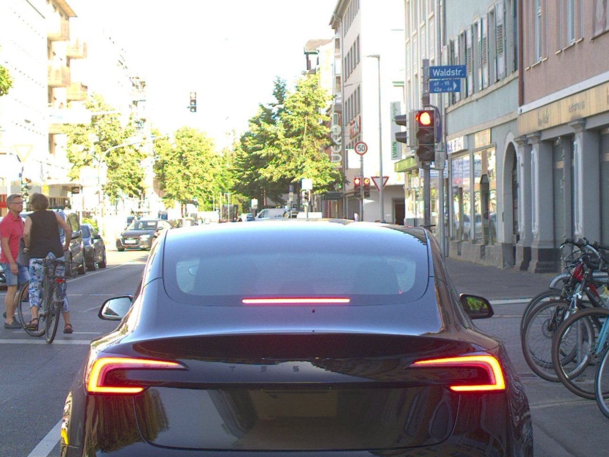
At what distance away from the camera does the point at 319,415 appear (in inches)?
227

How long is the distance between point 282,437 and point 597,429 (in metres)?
5.73

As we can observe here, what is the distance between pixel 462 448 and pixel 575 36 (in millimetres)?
30340

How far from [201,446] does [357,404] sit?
57 centimetres

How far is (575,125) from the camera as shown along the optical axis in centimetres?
3484

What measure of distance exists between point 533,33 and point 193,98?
86.8ft

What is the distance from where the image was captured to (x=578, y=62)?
3447 cm

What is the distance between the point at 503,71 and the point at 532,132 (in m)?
4.96

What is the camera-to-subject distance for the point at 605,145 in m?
32.3

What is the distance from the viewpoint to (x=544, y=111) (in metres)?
38.2

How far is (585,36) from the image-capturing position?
34.2m

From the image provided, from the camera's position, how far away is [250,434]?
18.7 feet

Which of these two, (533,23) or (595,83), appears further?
(533,23)

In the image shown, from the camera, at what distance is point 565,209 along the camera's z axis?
37.3 metres

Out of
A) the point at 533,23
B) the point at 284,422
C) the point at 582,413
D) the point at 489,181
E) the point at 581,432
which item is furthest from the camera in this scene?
the point at 489,181

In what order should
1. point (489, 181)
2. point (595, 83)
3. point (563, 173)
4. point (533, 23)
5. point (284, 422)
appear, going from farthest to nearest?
point (489, 181) → point (533, 23) → point (563, 173) → point (595, 83) → point (284, 422)

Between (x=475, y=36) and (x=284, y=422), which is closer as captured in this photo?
(x=284, y=422)

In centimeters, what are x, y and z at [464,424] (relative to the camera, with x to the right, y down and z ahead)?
(56, 69, 572)

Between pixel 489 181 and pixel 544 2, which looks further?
pixel 489 181

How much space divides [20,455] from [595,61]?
2422 centimetres

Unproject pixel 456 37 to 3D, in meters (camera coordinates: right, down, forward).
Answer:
(5.25, -6.57, 56.39)

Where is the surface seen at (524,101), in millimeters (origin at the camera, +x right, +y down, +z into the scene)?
(5637, -3223, 41651)

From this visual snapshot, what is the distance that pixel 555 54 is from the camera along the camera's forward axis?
38.0 m
